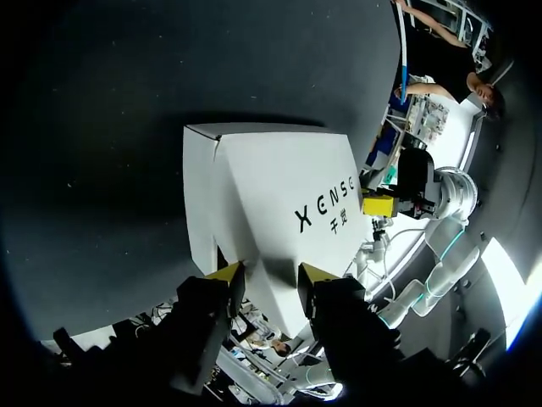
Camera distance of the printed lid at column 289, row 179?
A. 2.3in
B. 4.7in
B
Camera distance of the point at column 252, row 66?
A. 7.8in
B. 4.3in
B
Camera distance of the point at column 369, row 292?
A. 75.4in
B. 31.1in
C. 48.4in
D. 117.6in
C
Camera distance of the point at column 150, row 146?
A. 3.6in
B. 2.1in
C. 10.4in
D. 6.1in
A
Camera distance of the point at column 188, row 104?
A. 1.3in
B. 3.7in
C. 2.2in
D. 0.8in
B
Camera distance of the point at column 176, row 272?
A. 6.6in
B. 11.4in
A
